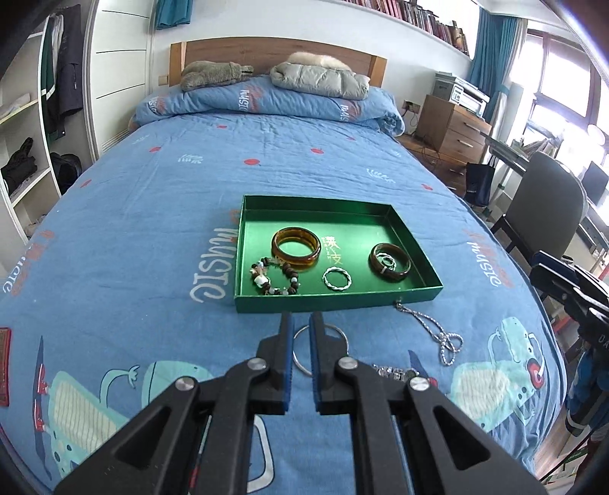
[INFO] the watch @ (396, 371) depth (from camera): 24.3 centimeters
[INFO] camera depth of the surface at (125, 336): 22.1 centimeters
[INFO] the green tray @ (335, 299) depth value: 27.8 centimeters
